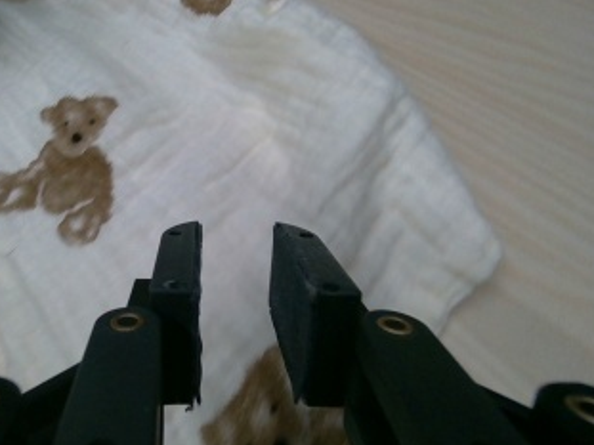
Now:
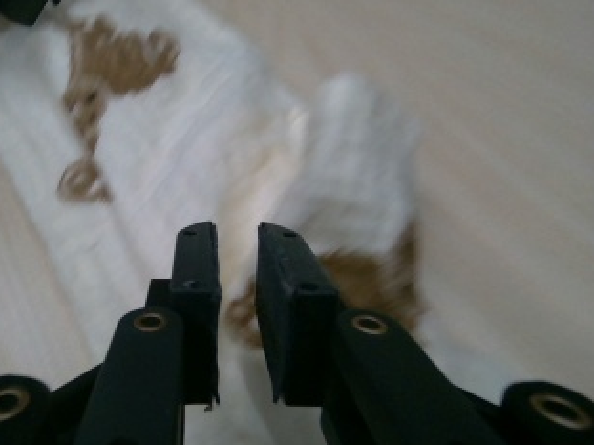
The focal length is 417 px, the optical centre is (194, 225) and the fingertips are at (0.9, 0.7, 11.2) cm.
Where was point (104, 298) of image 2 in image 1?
[20, 298]
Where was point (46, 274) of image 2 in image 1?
out of view
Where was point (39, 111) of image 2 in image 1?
out of view
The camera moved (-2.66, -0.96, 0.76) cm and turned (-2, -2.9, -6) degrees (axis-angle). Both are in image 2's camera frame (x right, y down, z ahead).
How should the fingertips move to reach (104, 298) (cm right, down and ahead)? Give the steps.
In image 1: (20, 298)
Lens distortion: small
With the camera's turn undone = (20, 298) rotated by (2, 2.9, 6) degrees = (39, 265)
Parallax in x = 39 - 104 = -65 px
Pixels from centre = 39 - 194 = -155 px
Depth = (focal length · move right - pixels from centre · move ahead) / parallax = (417 · (-2.66) - (-155) · 0.76) / (-65) = (-1109.22 - (-117.8)) / (-65) = -991.42 / (-65) = 15.3 cm
Right of the camera = (x - centre x) · depth / focal length = (104 - 194) · 15.3 / 417 = -3.3 cm
Down from the camera = (y - centre y) · depth / focal length = (298 - 225) · 15.3 / 417 = 2.7 cm
Offset = (right, down, depth) - fingertips = (-3.3, 2.7, 15.3) - (0.9, 0.7, 11.2) = (-4.2, 2.0, 4.1) cm
Would closing now pinch that exact spot? no
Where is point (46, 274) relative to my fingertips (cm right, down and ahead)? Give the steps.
In image 1: out of view, so can't triangulate
Estimated depth ≈ 15.6 cm
Right of the camera = (x - centre x) · depth / focal length = (46 - 194) · 15.6 / 417 = -5.5 cm
Down from the camera = (y - centre y) · depth / focal length = (274 - 225) · 15.6 / 417 = 1.8 cm
Offset = (right, down, depth) - fingertips = (-5.5, 1.8, 15.6) - (0.9, 0.7, 11.2) = (-6.4, 1.1, 4.4) cm
Would closing now pinch that exact spot? no
